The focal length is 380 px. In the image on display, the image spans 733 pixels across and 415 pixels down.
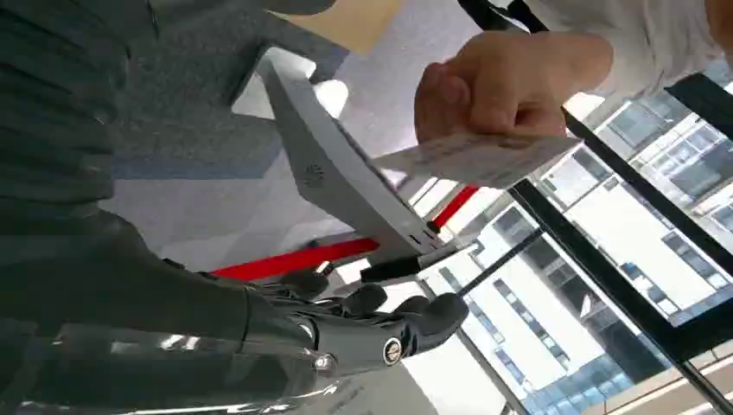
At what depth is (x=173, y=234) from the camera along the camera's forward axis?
1.963 m

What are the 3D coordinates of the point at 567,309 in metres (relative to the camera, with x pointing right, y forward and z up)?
(1.820, 3.372, -0.904)

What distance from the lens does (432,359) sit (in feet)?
10.367

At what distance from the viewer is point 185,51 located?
1230 mm

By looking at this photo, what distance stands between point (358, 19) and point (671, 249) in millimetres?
3342

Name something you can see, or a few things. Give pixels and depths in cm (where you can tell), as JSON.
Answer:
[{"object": "card", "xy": [471, 159]}, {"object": "slanted grey sensor panel", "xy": [346, 185], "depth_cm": 126.6}]

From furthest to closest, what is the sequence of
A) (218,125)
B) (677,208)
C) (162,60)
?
(677,208) → (218,125) → (162,60)

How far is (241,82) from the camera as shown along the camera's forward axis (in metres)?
1.462

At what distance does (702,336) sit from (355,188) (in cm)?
284.0

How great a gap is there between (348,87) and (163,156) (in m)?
0.935

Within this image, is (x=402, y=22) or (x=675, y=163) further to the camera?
(x=675, y=163)

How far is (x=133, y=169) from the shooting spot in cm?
147.8

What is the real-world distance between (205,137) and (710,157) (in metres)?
3.355

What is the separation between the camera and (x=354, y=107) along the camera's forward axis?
209.3 cm

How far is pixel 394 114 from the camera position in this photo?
2422 millimetres

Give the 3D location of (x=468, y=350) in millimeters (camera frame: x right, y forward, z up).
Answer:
(988, 3612, -1359)

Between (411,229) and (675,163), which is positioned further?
(675,163)

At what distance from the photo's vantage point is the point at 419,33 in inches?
76.25
